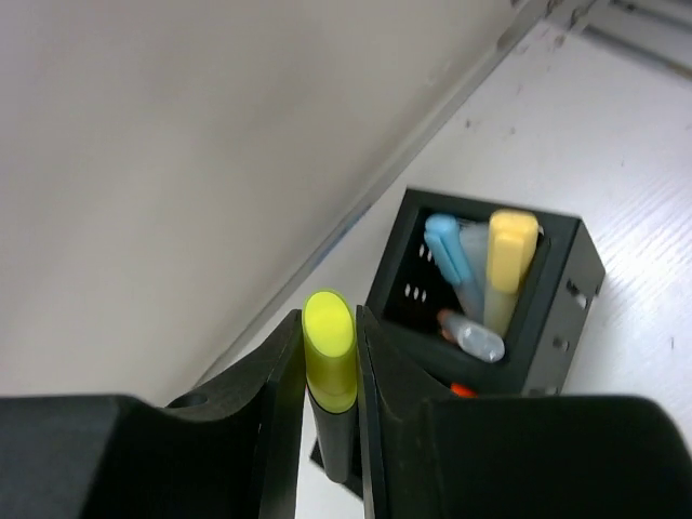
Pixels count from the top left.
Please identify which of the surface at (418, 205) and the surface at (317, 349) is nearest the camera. surface at (317, 349)
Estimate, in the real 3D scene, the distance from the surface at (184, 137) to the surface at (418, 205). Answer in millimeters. 191
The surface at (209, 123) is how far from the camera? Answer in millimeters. 331
